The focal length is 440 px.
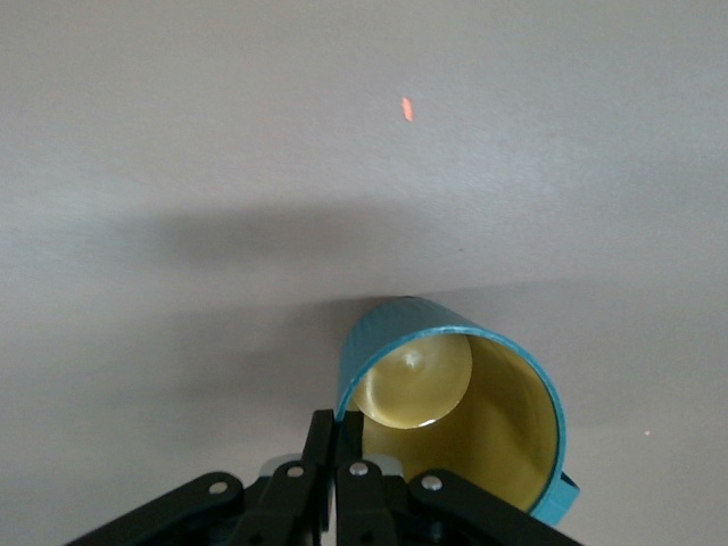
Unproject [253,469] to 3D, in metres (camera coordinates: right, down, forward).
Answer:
(-0.067, 0.115, 0.259)

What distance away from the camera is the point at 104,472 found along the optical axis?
0.856 feet

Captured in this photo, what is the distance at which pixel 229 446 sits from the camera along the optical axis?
0.843ft

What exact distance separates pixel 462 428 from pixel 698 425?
147 mm

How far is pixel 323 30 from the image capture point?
8.63 inches

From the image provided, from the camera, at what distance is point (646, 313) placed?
0.240 m

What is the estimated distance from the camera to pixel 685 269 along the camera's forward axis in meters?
0.236

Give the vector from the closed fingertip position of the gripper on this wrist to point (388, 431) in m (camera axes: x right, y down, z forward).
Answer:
(0.022, 0.024, 0.070)

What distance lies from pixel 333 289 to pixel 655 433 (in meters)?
0.203

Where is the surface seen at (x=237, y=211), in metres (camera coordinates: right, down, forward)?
(-0.069, -0.034, 0.235)

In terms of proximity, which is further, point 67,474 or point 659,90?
point 67,474

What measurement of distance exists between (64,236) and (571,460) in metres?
0.314

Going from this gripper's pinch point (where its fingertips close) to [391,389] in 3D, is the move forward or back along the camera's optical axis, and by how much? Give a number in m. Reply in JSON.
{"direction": "forward", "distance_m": 0.070}

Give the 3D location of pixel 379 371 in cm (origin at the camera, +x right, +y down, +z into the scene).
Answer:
(0.7, 5.1, 23.2)

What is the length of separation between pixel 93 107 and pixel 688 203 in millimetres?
316

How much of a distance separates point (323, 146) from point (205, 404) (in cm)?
16.0

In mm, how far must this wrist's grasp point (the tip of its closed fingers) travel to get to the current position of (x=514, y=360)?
72

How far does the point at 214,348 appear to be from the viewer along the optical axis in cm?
24.7

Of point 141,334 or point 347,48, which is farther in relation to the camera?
point 141,334

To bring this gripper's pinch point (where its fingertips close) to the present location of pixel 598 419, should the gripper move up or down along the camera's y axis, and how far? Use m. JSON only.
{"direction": "down", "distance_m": 0.023}

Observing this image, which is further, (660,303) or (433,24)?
(660,303)

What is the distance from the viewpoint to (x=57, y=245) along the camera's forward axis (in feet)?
0.785

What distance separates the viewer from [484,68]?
221 millimetres

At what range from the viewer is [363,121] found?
0.226 m

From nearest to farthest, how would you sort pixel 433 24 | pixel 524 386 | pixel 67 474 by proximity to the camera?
pixel 524 386, pixel 433 24, pixel 67 474

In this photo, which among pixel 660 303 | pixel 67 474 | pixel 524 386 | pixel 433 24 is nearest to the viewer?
pixel 524 386

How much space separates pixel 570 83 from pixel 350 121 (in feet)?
0.371
